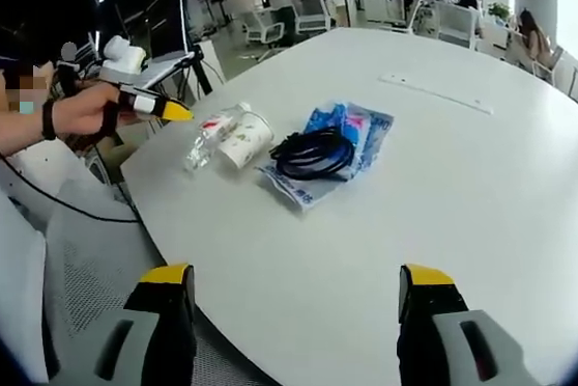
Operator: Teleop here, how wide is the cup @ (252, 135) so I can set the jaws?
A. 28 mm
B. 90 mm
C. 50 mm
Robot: C
